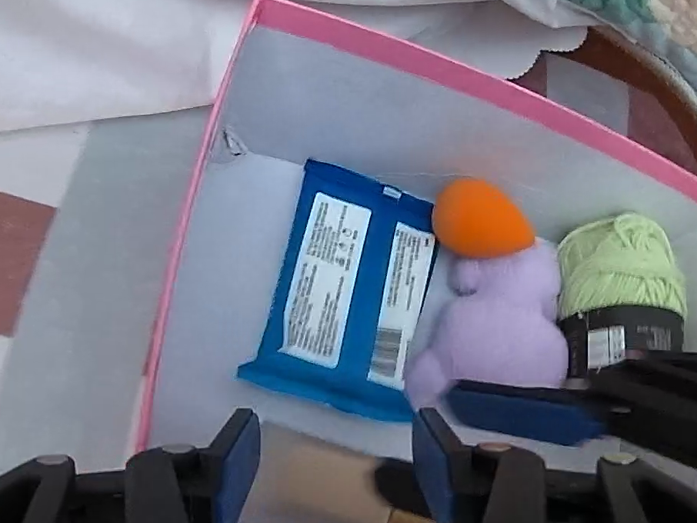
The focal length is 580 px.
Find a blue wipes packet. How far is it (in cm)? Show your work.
Pixel: (348, 292)
Endpoints: (280, 270), (419, 315)
Span in the image = √((419 - 280)² + (315 - 270)²) = 146 px
True span ≈ 6.9 cm
Distance = focal length × true span / span in the image = 580 × 6.9 / 146 = 27.4 cm
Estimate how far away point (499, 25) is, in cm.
29.3
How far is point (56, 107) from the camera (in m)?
0.254
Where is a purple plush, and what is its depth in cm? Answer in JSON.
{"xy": [502, 330], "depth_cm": 27.7}
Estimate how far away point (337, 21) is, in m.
0.209
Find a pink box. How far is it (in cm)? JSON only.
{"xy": [479, 80], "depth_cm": 22.7}
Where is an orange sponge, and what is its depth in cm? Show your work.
Pixel: (479, 219)
Endpoints: (432, 218), (527, 218)
Span in the image = 527 - 432 = 95 px
True span ≈ 4.9 cm
Distance = focal length × true span / span in the image = 580 × 4.9 / 95 = 29.9 cm
